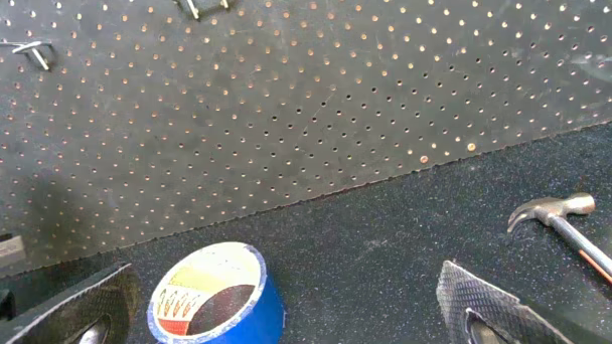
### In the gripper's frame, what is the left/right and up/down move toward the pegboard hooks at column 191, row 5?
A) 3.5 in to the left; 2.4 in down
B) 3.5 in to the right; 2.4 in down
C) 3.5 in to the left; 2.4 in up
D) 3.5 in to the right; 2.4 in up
C

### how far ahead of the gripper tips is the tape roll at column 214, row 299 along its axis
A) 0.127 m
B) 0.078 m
A

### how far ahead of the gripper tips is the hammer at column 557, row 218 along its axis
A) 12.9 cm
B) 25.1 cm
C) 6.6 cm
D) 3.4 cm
A

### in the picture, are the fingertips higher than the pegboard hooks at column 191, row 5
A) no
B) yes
A

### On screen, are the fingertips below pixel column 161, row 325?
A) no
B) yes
A

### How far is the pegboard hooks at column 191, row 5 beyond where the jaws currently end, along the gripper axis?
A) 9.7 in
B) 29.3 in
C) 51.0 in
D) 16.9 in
A

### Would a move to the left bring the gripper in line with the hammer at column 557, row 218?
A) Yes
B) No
B

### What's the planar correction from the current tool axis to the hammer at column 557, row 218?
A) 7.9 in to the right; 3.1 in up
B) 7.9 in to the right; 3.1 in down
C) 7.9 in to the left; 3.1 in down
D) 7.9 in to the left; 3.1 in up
B

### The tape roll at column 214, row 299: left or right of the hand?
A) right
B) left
B

